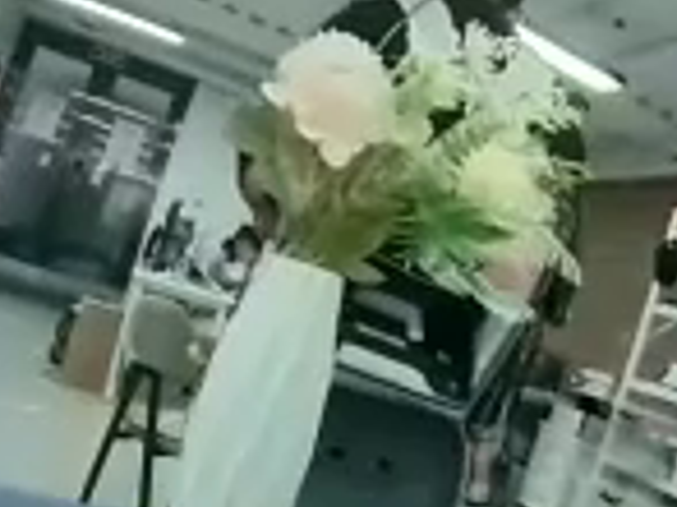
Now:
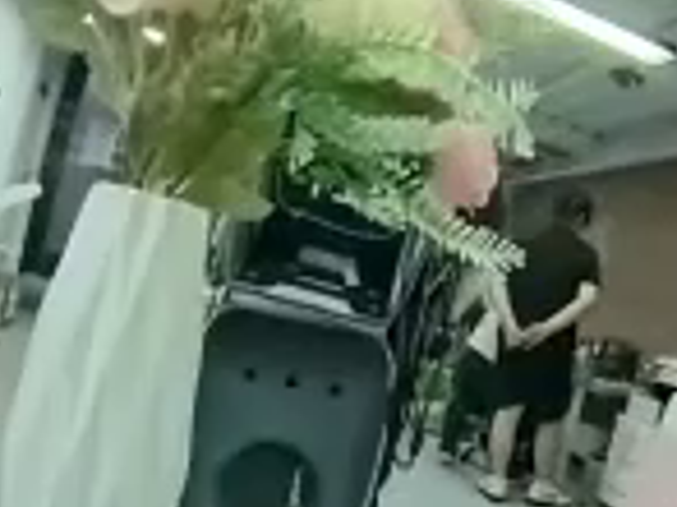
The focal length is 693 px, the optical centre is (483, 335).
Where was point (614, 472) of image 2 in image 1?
[534, 476]
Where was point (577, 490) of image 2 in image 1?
[500, 493]
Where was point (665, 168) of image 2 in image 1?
[604, 189]
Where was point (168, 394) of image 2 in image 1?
[315, 401]
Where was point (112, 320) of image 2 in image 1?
[289, 351]
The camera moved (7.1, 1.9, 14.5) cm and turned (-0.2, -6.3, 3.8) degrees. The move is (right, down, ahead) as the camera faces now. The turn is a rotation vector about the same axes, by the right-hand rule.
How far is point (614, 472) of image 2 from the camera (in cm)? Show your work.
Same point in image 1: (534, 476)
Lens distortion: small
Without the rotation = (534, 476) rotated by (0.2, 6.3, -3.8) degrees = (621, 469)
Disparity in x = 621 − 614 = 7 px, too small to triangulate
Estimated depth ≈ 400.0 cm
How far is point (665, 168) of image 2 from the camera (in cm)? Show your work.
Same point in image 1: (604, 189)
Lens distortion: small
Without the rotation = (604, 189) rotated by (0.2, 6.3, -3.8) degrees = (674, 172)
Disparity in x = 674 − 665 = 9 px, too small to triangulate
Estimated depth ≈ 498.1 cm
